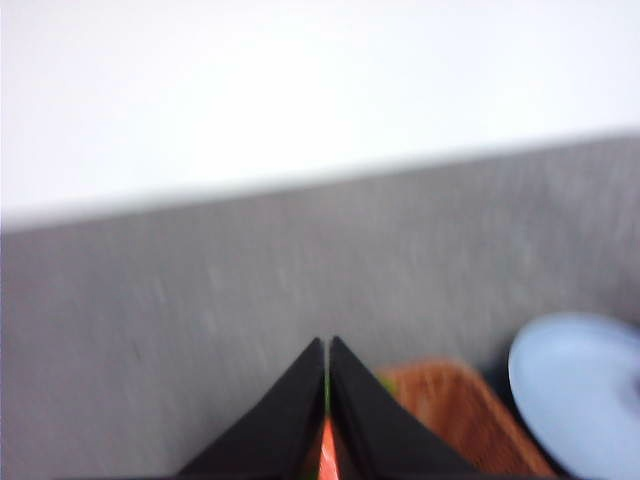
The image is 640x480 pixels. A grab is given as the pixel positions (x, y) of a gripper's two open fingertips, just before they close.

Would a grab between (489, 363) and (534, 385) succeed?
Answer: Yes

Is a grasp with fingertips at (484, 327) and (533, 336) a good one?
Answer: No

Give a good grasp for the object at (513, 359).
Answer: [[486, 359], [537, 373]]

